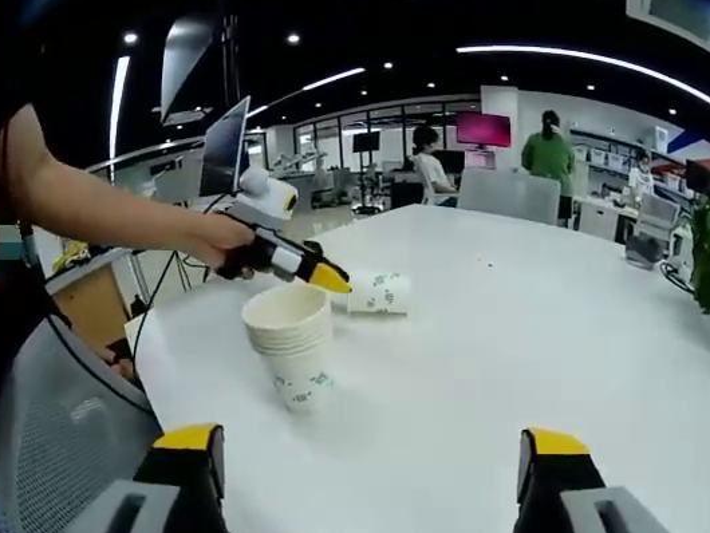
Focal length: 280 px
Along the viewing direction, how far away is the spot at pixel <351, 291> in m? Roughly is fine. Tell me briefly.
About 0.34 m from the camera.
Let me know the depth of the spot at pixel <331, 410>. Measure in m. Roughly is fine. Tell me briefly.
Somewhere near 0.24 m.
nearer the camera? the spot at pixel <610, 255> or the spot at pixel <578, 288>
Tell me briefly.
Going with the spot at pixel <578, 288>.
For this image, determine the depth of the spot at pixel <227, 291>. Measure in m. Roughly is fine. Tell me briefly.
I'd say 0.53 m.
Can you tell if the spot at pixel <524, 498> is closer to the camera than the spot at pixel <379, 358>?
Yes
